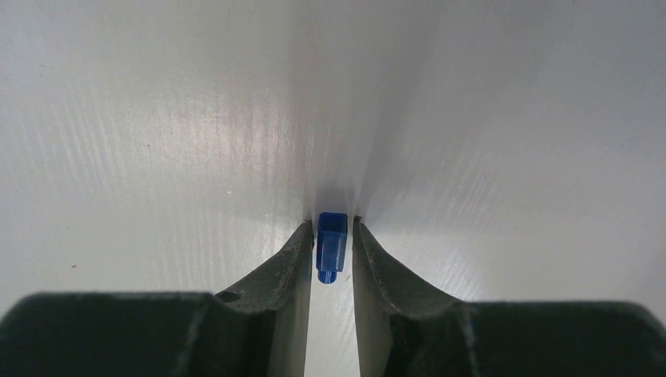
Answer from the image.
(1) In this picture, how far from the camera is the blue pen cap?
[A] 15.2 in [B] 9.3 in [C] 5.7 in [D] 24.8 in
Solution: C
